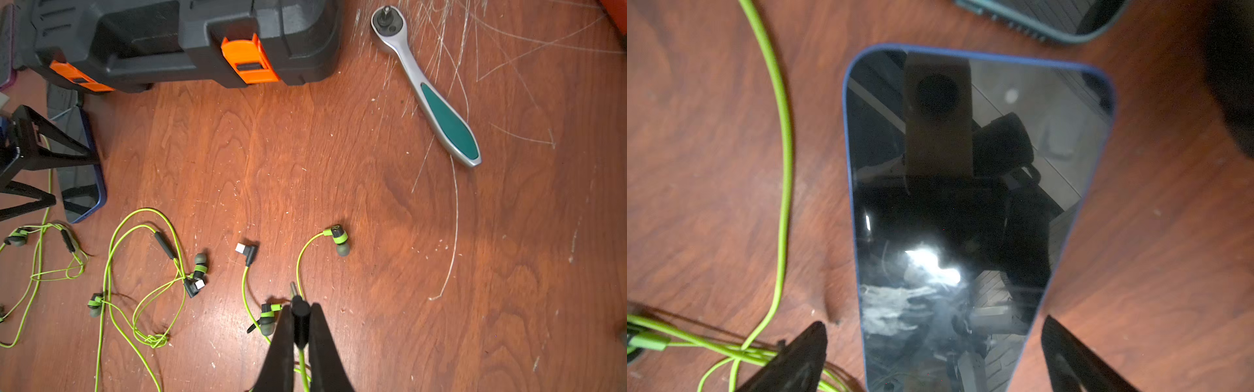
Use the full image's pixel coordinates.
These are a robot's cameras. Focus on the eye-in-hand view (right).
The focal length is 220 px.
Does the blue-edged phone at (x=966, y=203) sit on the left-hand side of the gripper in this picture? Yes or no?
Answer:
no
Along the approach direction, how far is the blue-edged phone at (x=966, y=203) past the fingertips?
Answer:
8 millimetres
